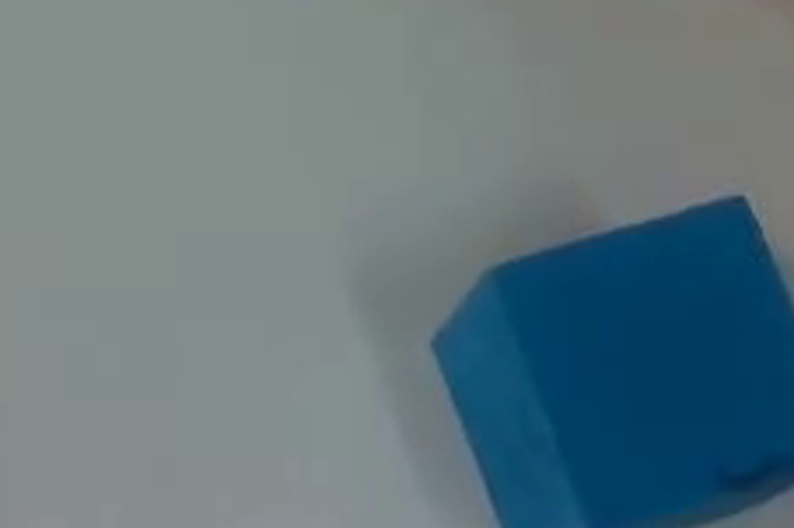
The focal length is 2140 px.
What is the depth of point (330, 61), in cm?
43.6
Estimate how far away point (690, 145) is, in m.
0.436
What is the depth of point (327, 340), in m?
0.414
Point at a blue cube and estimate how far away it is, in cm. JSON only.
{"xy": [631, 372], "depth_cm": 36.7}
